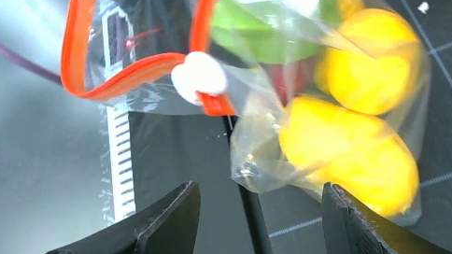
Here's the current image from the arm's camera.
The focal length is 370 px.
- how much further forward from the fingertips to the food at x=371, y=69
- That'd be 100 mm.
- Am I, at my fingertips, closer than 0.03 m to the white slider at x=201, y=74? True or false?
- false
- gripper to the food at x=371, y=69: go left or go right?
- Should be right.
